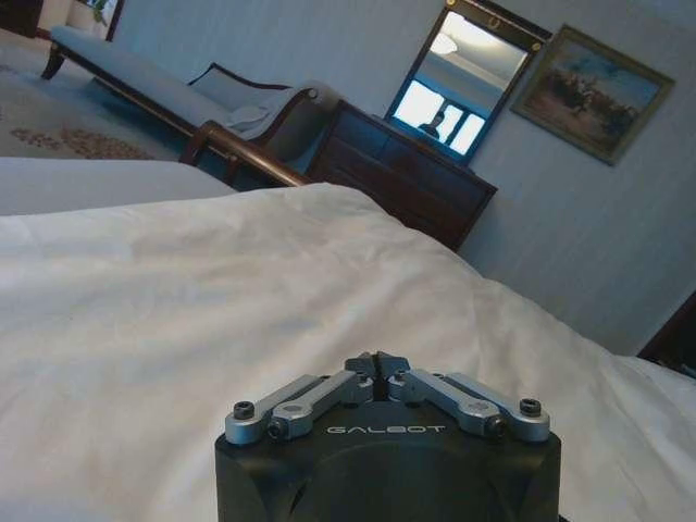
Of the two, pixel (506, 114) and pixel (505, 300), the one nearest the camera is pixel (505, 300).
In the real scene, pixel (506, 114) and pixel (575, 157) are separated by 1.9 feet, point to point.
Looking at pixel (449, 275) and pixel (149, 121), the camera sits closer to pixel (449, 275).
The camera is separated from pixel (575, 157) by 9.7 feet.
Pixel (497, 159) has a depth from the camera of 10.1 feet.
